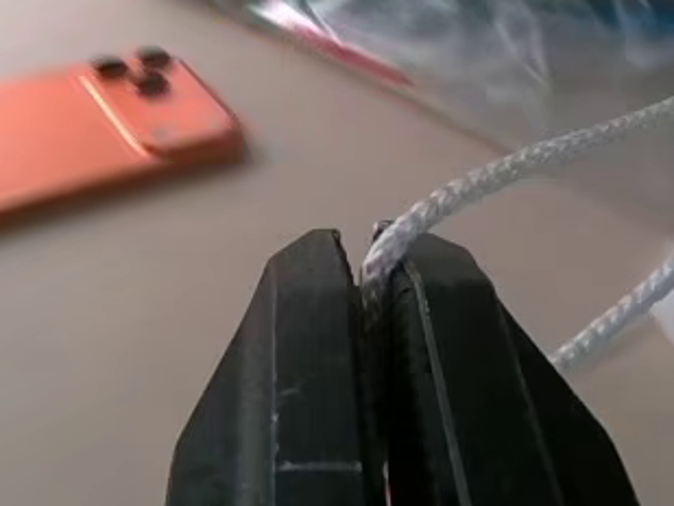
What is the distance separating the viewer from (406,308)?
0.077m

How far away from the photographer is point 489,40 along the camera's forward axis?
0.389 meters

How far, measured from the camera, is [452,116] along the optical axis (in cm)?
36.1

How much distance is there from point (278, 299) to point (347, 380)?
12mm

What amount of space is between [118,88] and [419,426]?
29.9 cm

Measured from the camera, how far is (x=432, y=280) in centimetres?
8.0

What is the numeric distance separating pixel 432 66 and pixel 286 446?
33.5 cm

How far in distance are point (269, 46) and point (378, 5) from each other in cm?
5.8

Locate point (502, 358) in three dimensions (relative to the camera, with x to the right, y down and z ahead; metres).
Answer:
(0.013, 0.009, 0.072)

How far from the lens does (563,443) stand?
2.63 inches

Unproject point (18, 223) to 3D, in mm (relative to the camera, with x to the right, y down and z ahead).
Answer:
(-104, -10, 274)

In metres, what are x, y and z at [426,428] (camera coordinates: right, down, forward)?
(0.007, 0.013, 0.067)

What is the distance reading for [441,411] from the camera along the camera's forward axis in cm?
6.7

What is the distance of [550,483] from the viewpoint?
6.4 centimetres

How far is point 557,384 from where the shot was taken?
0.235ft

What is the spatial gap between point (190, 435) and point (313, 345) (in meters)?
0.013

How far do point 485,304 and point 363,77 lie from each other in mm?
315

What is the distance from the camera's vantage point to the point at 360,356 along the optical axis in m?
0.073
